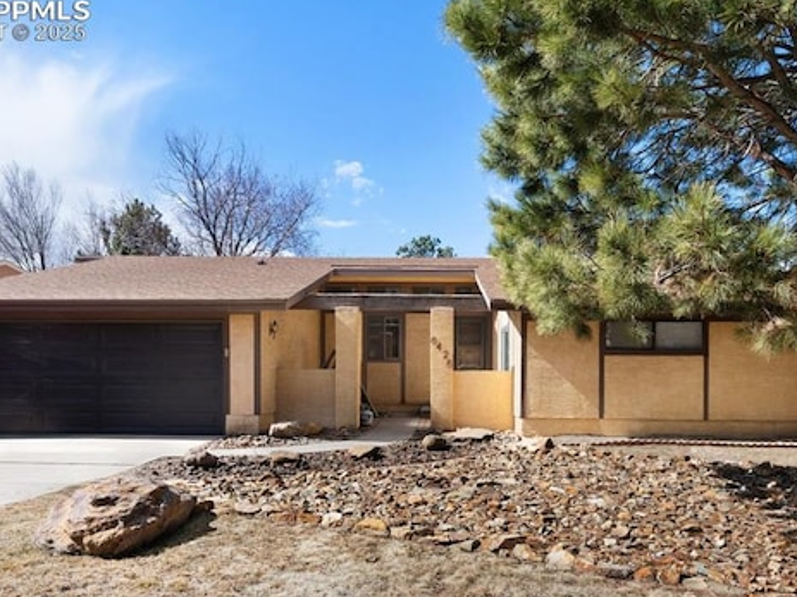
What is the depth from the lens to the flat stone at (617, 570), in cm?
393.0
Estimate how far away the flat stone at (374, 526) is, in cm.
484.4
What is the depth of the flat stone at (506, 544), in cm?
443.9
